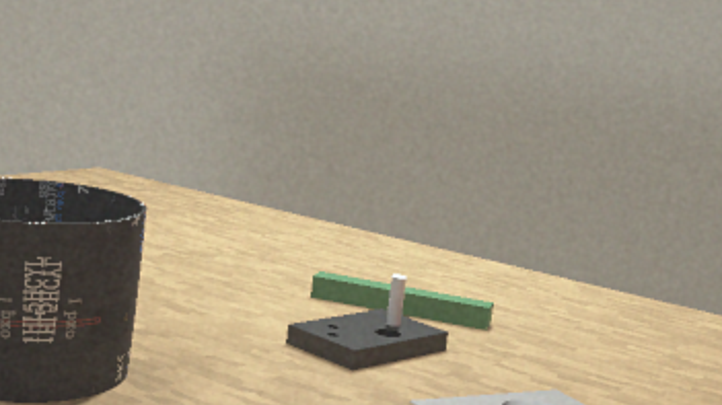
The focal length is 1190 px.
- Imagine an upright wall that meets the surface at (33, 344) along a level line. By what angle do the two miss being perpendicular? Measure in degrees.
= 88
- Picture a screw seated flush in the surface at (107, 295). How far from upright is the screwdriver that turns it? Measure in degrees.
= 88
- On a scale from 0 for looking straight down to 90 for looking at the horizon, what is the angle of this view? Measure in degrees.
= 80
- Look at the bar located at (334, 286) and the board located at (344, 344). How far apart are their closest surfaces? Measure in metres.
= 0.05
